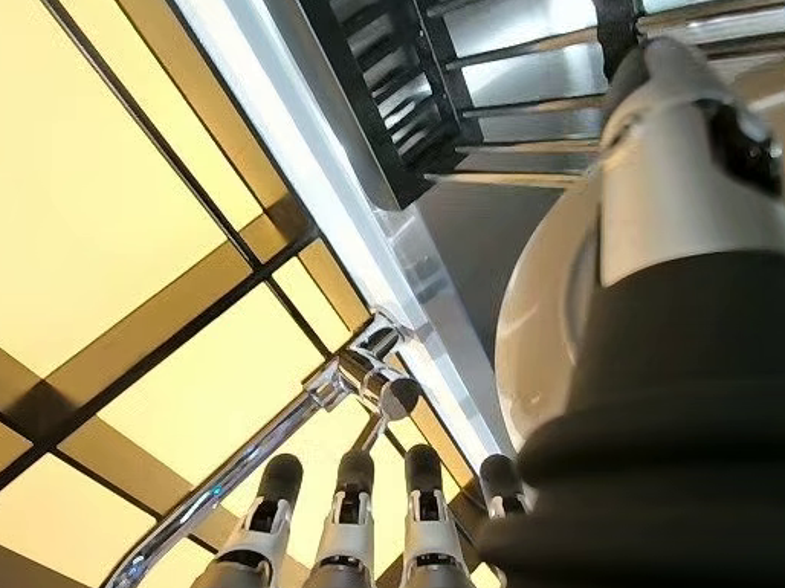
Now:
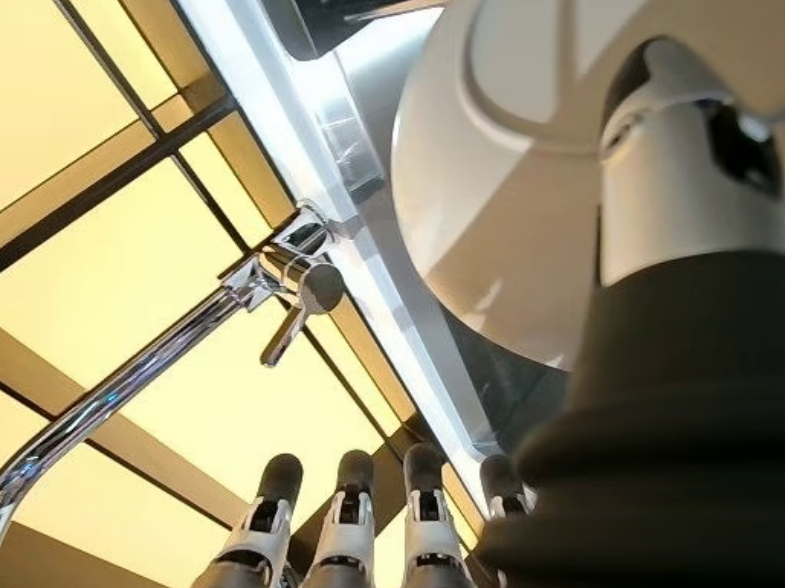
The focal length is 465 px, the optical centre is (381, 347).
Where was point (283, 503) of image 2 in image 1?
on the gripper
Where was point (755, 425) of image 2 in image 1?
on the gripper
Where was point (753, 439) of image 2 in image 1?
on the gripper
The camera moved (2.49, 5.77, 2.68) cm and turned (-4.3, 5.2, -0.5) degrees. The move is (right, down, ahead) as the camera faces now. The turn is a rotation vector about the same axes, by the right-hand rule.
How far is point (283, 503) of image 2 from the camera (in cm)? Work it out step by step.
In image 1: it moves with the camera, so can't triangulate
Estimated depth: about 11.0 cm
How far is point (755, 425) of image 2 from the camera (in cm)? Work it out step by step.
In image 1: it moves with the camera, so can't triangulate
Estimated depth: about 4.2 cm
